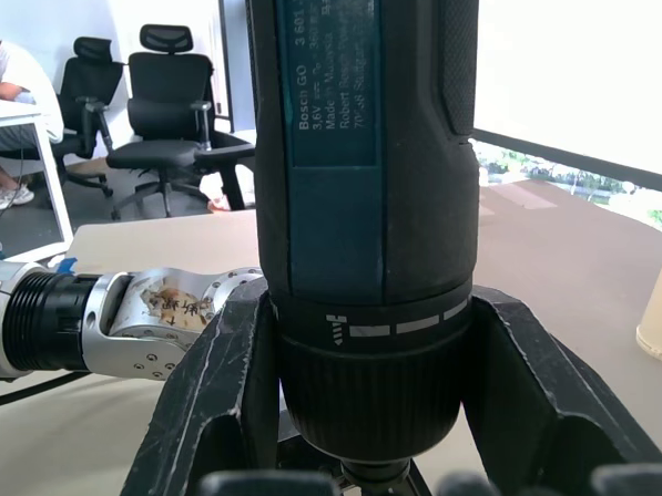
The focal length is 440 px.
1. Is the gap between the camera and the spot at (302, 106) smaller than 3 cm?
no
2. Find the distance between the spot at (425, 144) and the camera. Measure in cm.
6.3 cm
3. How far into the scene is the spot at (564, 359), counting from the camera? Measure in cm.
6.3 cm
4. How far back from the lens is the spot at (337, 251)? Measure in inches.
2.6 in
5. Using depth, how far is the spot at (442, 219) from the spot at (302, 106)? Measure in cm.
2.7 cm
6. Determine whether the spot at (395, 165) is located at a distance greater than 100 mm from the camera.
no
